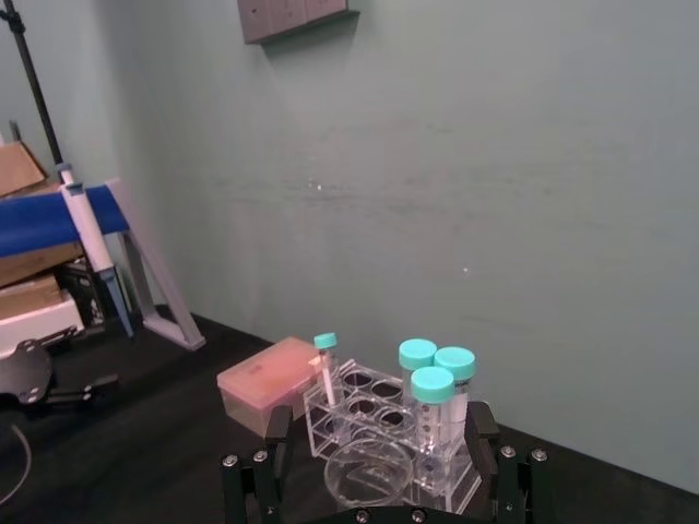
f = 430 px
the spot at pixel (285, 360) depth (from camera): 51.3 cm
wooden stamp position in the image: wooden stamp not found
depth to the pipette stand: 61.1 cm
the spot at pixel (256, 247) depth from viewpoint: 108.1 cm
